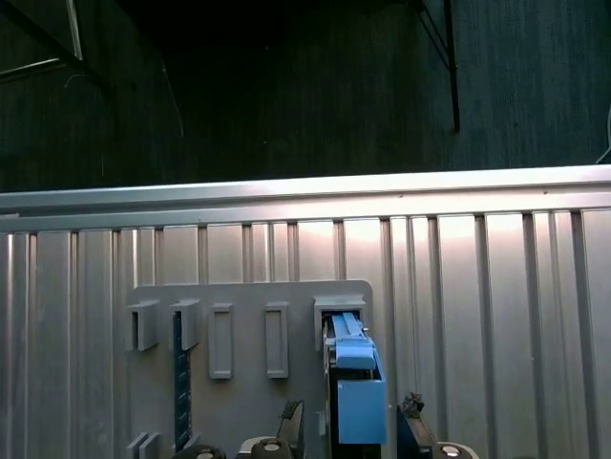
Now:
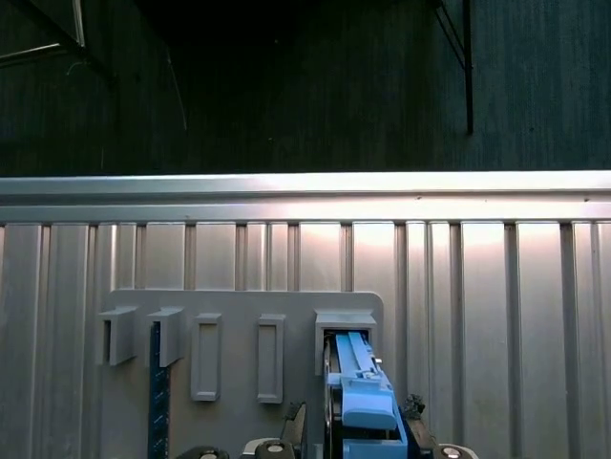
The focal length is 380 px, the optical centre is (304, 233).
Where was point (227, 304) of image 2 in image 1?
[237, 294]
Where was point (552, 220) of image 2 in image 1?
[515, 211]
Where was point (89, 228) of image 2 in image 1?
[112, 233]
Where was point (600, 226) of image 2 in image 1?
[557, 215]
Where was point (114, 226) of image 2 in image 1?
[134, 230]
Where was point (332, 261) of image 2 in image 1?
[327, 254]
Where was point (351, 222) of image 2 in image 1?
[342, 219]
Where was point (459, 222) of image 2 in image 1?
[436, 216]
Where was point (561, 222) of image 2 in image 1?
[524, 213]
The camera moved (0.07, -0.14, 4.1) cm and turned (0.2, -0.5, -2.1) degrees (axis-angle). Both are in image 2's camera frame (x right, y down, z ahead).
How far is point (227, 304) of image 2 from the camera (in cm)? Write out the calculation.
In image 1: (237, 294)
Lens distortion: small
With the camera's turn undone = (237, 294) rotated by (-0.2, 0.5, 2.1) degrees = (238, 293)
Disparity in x = 238 - 227 = 11 px
Pixels from centre = 238 - 304 = -66 px
Depth = (focal length * move right - pixels from centre * move ahead) / disparity = (380 * 0.07 - (-66) * 4.1) / 11 = (26.6 - (-270.6)) / 11 = 297.2 / 11 = 27.0 cm
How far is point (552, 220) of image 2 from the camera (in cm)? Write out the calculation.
In image 1: (515, 211)
Lens distortion: small
With the camera's turn undone = (515, 211) rotated by (-0.2, 0.5, 2.1) degrees = (520, 220)
Disparity in x = 520 - 552 = -32 px
Pixels from centre = 520 - 304 = 216 px
Depth = (focal length * move right - pixels from centre * move ahead) / disparity = (380 * 0.07 - 216 * 4.1) / (-32) = (26.6 - 885.6) / (-32) = -859 / (-32) = 26.8 cm
